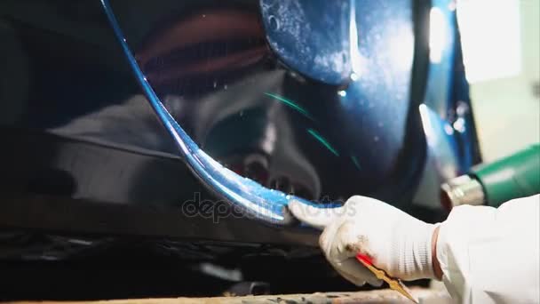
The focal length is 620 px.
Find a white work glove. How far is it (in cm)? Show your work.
Location: (370, 238)
Edge pixels: (289, 208), (431, 258)
Size in pixels = sqrt((431 - 289)^2 + (258 - 208)^2) = 151 px
Actual size ≈ 20.0 cm
Depth = focal length * actual size / size in pixels = 620 * 20.0 / 151 = 82.1 cm
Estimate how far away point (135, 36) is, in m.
0.80
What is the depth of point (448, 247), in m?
0.74
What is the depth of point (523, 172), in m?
1.09
